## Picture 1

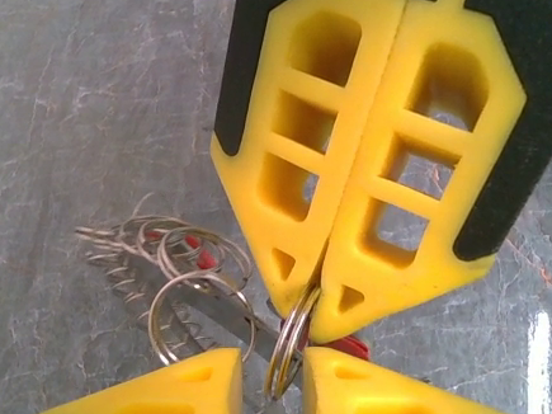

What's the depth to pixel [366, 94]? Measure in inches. 3.1 inches
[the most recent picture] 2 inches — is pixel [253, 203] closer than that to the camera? no
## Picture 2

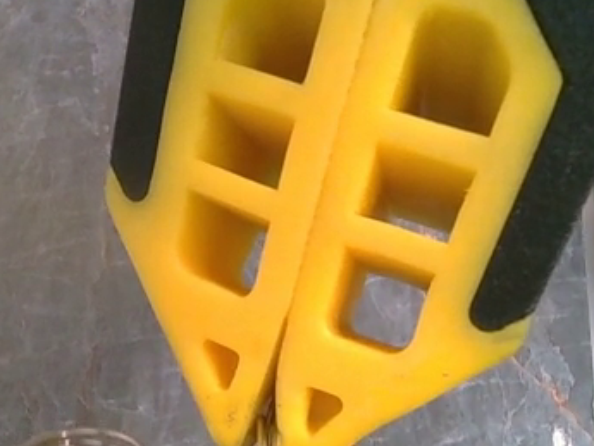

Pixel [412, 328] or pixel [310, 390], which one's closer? pixel [310, 390]
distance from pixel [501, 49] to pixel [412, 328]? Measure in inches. 9.9 inches
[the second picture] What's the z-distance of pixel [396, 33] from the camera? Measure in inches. 2.8 inches
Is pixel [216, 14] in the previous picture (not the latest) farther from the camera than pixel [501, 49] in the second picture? yes
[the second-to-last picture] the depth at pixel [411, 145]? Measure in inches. 3.2 inches
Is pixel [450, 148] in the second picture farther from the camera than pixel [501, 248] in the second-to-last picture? no
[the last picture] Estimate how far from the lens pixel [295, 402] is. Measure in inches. 3.2 inches
